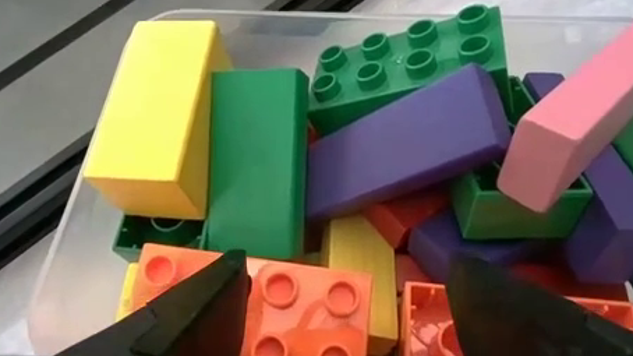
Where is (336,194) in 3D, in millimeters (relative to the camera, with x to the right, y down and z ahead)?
(6, 6, 147)

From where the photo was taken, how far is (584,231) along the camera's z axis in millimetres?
129

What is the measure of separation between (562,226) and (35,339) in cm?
14.9

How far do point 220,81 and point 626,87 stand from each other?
0.115 m

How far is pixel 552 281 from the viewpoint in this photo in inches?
5.65

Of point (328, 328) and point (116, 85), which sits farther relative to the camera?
point (116, 85)

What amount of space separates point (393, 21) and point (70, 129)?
1.379 m

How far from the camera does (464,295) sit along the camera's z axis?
0.313ft

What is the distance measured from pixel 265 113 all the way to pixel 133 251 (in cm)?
6.5

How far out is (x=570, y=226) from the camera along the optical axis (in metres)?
0.133

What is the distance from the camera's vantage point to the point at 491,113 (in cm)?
11.9

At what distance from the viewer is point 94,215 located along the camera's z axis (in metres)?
0.138

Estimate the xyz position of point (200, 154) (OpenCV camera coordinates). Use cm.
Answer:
(-3.7, -0.7, 14.1)

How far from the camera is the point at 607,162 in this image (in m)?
0.133

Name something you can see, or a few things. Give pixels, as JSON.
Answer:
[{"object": "clear tray", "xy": [69, 264]}]

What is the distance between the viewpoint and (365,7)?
254mm

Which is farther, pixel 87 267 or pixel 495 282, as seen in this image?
pixel 87 267

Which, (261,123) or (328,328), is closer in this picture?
(328,328)
